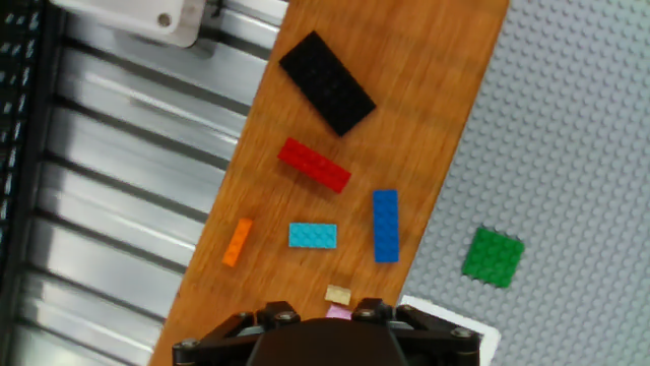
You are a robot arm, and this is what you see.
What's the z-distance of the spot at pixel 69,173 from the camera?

31.9 cm

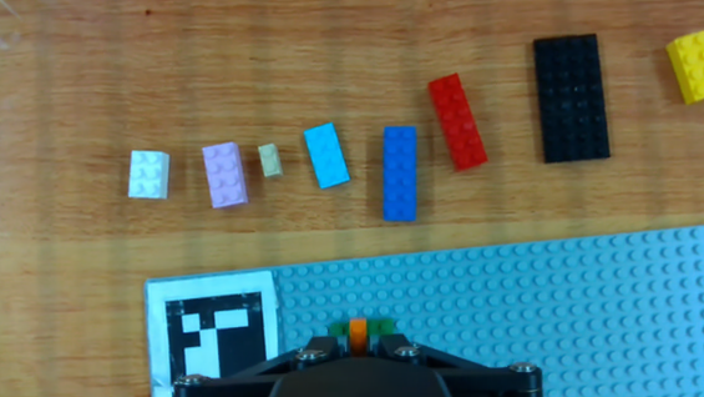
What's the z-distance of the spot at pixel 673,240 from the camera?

28.0 cm

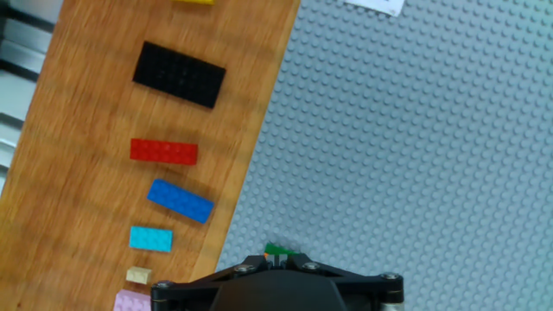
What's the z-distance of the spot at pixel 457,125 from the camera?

29.0 cm

